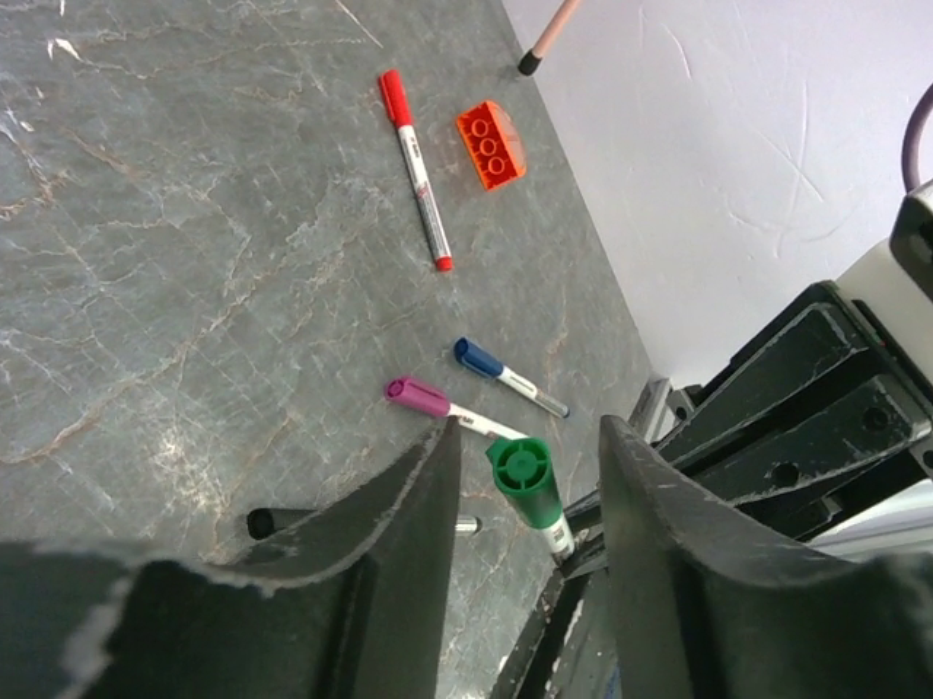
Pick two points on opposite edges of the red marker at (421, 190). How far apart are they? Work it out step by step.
Real size ≈ 13.9 cm
Opposite edges: (387, 72), (444, 271)
Apparent size = √((444 - 387)² + (271 - 72)²) = 207 px
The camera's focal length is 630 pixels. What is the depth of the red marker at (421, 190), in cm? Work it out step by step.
Depth = focal length × real size / apparent size = 630 × 13.9 / 207 = 42.3 cm
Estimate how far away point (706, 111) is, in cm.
72.2
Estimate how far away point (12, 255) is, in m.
0.189
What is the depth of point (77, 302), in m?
0.202
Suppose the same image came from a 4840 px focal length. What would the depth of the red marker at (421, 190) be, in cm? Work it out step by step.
Depth = focal length × real size / apparent size = 4840 × 13.9 / 207 = 325.0 cm
